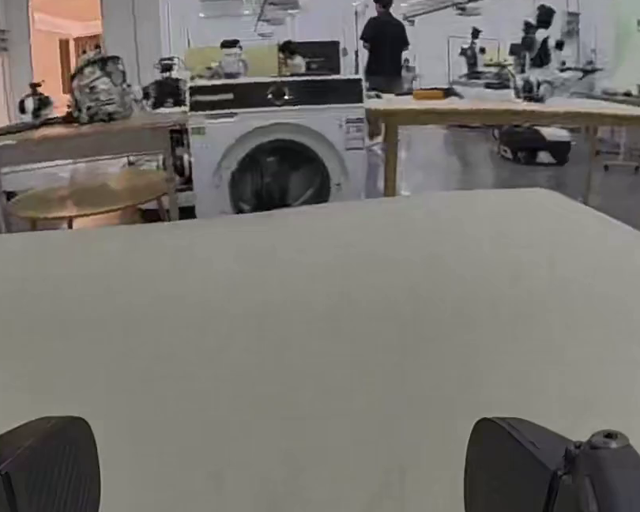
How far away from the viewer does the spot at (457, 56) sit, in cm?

The spot at (457, 56) sits about 674.2 cm away.

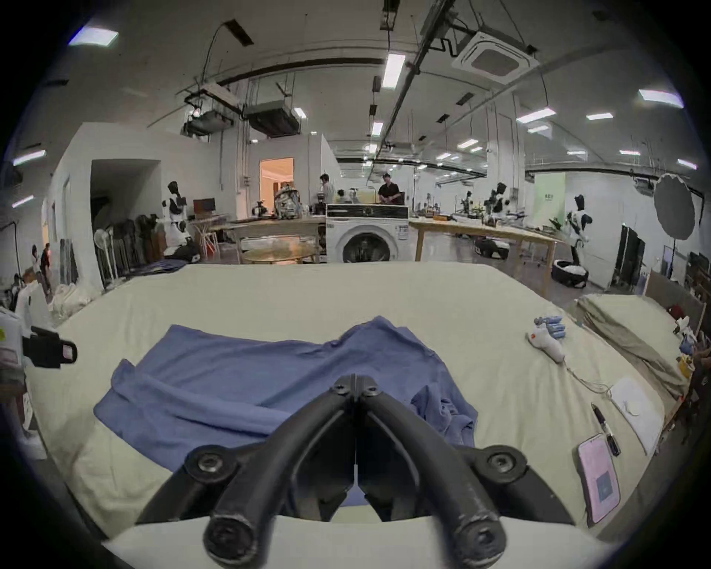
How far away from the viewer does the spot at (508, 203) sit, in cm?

The spot at (508, 203) sits about 321.2 cm away.

